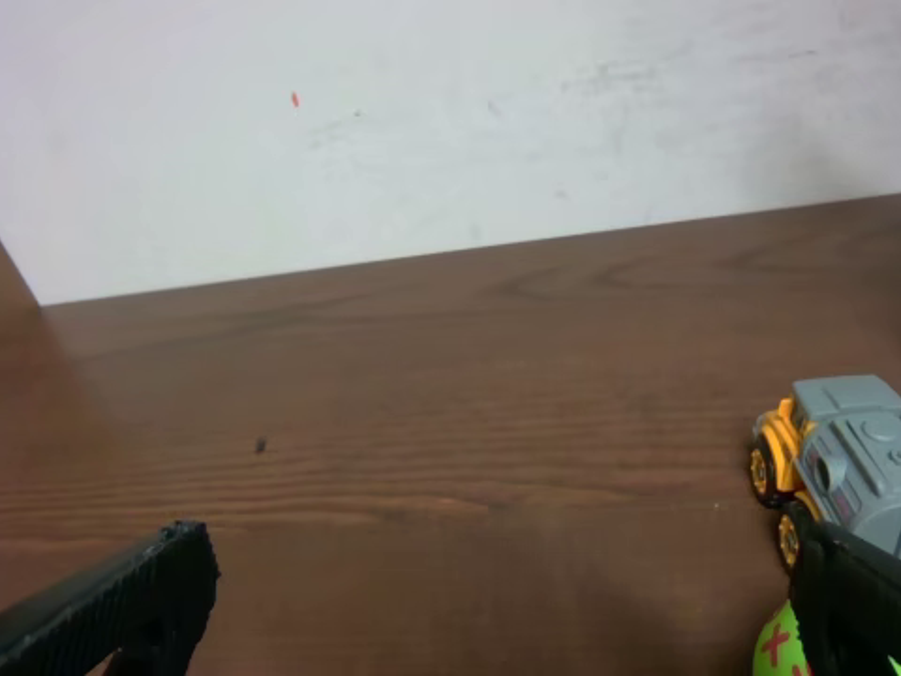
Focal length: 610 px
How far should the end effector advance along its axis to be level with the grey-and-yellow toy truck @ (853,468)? approximately 0.112 metres
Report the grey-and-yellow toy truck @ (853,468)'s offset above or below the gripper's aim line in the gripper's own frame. down by 0.071 metres
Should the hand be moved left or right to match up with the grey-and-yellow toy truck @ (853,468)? right
